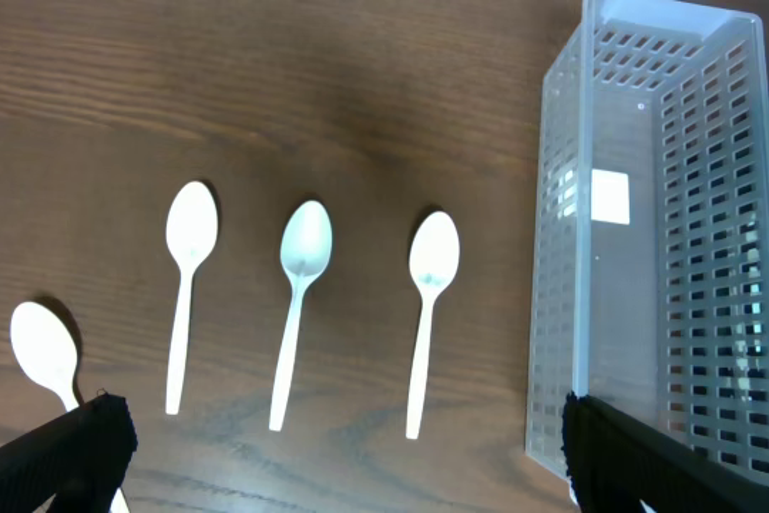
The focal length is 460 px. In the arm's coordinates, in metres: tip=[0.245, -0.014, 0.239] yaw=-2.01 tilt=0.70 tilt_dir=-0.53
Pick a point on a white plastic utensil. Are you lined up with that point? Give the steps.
White plastic utensil: pixel (305, 251)
Where the gripper would land if lowered straight down: (311, 383)
Error right in the image ≈ -0.008 m
Error up in the image ≈ 0.095 m
Image right, in the arm's axes = (cos(yaw), sin(yaw)) = (cos(-2.01), sin(-2.01)) = (-0.425, -0.905)
Image up, in the arm's axes = (-sin(yaw), cos(yaw)) = (0.905, -0.425)
Move = error right × image right + error up × image up = -0.008 × (-0.425, -0.905) + 0.095 × (0.905, -0.425) = (0.089, -0.033) m
New position = tip + move = (0.245, -0.014) + (0.089, -0.033) = (0.334, -0.047) m
Length of the move = √(0.089² + (-0.033)²) = 0.095 m
Lined up (within 0.02 m)? 0.095 ≥ 0.02, so no
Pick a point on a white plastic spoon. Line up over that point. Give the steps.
White plastic spoon: pixel (40, 335)
Where the gripper would land if lowered straight down: (311, 383)
Error right in the image ≈ -0.191 m
Error up in the image ≈ 0.030 m
Image right, in the arm's axes = (cos(yaw), sin(yaw)) = (cos(-2.01), sin(-2.01)) = (-0.425, -0.905)
Image up, in the arm's axes = (-sin(yaw), cos(yaw)) = (0.905, -0.425)
Move = error right × image right + error up × image up = -0.191 × (-0.425, -0.905) + 0.030 × (0.905, -0.425) = (0.108, 0.160) m
New position = tip + move = (0.245, -0.014) + (0.108, 0.160) = (0.353, 0.146) m
Length of the move = √(0.108² + 0.160²) = 0.193 m
Lined up before the move (within 0.02 m)? 0.193 ≥ 0.02, so no
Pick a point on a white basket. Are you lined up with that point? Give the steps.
White basket: pixel (660, 329)
Where the gripper would land if lowered straight down: (311, 383)
Error right in the image ≈ 0.269 m
Error up in the image ≈ 0.043 m
Image right, in the arm's axes = (cos(yaw), sin(yaw)) = (cos(-2.01), sin(-2.01)) = (-0.425, -0.905)
Image up, in the arm's axes = (-sin(yaw), cos(yaw)) = (0.905, -0.425)
Move = error right × image right + error up × image up = 0.269 × (-0.425, -0.905) + 0.043 × (0.905, -0.425) = (-0.075, -0.262) m
New position = tip + move = (0.245, -0.014) + (-0.075, -0.262) = (0.170, -0.276) m
Length of the move = √((-0.075)² + (-0.262)²) = 0.273 m
Lined up (within 0.02 m)? 0.273 ≥ 0.02, so no
